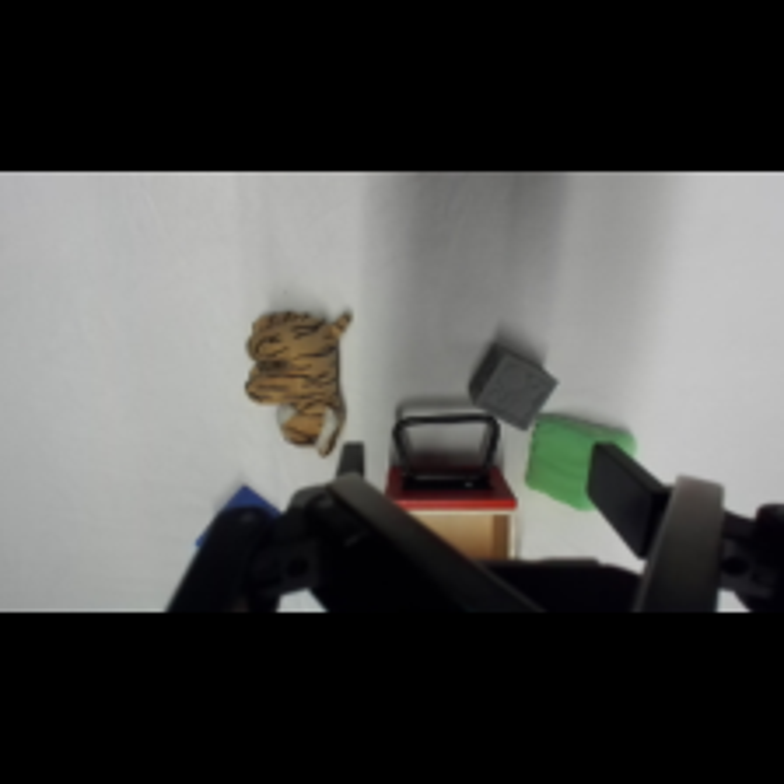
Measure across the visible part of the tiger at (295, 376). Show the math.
Actual span ≈ 12.4 cm
Edge pixels: (291, 444), (300, 314)
Apparent span = √((300 - 291)² + (444 - 314)²) = 130 px
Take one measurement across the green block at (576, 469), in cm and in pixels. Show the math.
Actual span ≈ 8.5 cm
Edge pixels: (567, 502), (590, 421)
Apparent span = √((590 - 567)² + (502 - 421)²) = 84 px
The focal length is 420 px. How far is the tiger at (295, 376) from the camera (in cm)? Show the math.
Depth = focal length × actual span / apparent span = 420 × 12.4 / 130 = 40.1 cm
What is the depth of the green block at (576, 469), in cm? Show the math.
Depth = focal length × actual span / apparent span = 420 × 8.5 / 84 = 42.5 cm
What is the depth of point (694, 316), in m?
0.410
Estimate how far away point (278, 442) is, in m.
0.461
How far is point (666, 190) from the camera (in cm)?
38.1
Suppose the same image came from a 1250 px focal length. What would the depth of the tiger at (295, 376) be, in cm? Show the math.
Depth = focal length × actual span / apparent span = 1250 × 12.4 / 130 = 119.2 cm
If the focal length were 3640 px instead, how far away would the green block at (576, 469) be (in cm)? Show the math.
Depth = focal length × actual span / apparent span = 3640 × 8.5 / 84 = 368.3 cm
